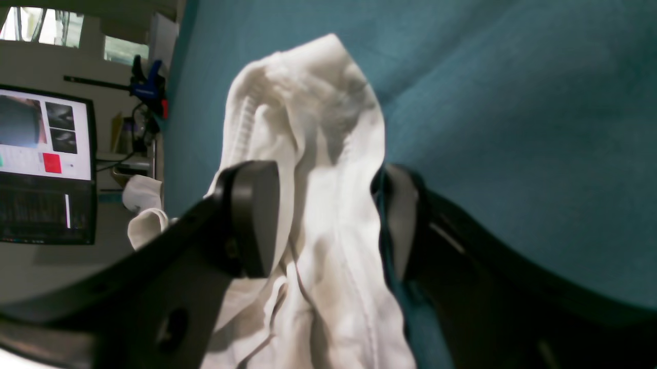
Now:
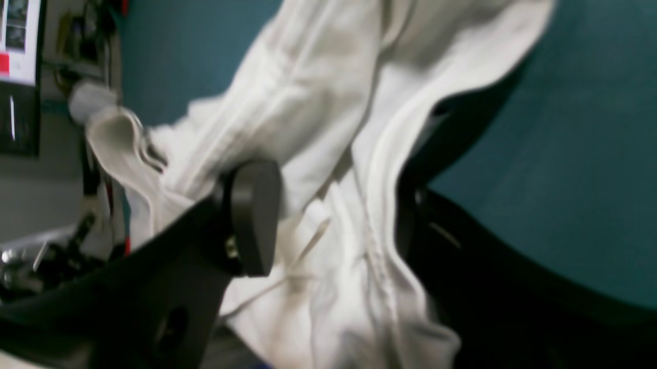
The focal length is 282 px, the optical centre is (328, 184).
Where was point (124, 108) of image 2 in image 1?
[169, 197]
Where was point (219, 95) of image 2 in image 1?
hidden
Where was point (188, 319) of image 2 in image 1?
on the gripper
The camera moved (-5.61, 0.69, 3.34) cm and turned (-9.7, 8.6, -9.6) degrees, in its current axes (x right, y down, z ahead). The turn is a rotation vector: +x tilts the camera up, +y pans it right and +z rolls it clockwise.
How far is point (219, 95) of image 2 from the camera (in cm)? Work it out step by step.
Match in image 1: hidden, so can't triangulate
Estimated depth ≈ 25.6 cm
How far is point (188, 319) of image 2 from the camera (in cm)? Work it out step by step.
Match in image 1: it moves with the camera, so can't triangulate
Estimated depth ≈ 7.0 cm
